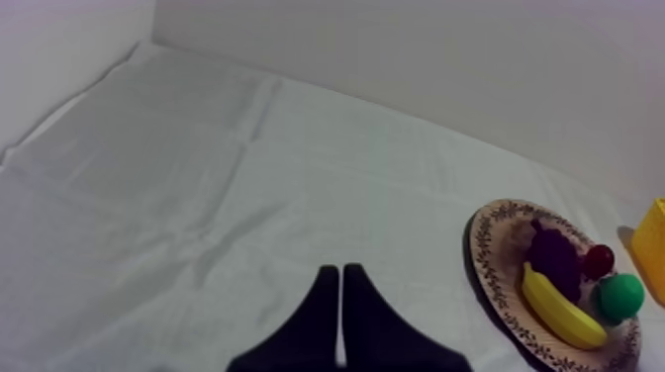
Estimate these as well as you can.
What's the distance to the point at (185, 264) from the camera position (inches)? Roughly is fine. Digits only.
13
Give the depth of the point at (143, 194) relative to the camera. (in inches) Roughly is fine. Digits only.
15
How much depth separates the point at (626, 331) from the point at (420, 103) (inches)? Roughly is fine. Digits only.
12
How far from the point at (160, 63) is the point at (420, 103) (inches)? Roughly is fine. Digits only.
18
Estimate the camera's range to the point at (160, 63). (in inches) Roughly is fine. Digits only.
23
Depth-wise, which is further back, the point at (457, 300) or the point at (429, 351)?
point at (457, 300)
